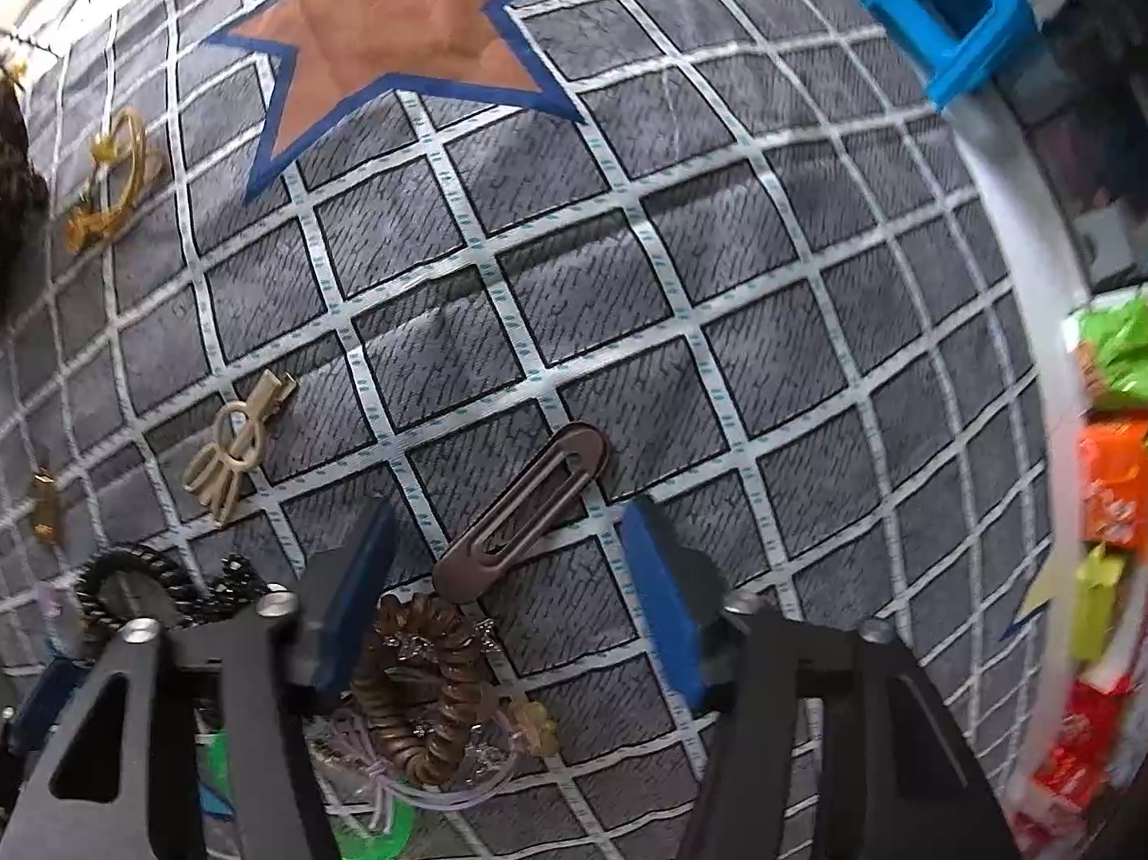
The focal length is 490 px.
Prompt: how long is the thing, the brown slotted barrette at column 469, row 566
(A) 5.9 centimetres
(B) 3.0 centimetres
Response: (A)

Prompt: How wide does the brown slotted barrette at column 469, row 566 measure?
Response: 1.5 centimetres

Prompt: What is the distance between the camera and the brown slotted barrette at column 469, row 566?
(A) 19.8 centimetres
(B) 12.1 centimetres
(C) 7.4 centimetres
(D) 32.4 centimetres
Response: (B)

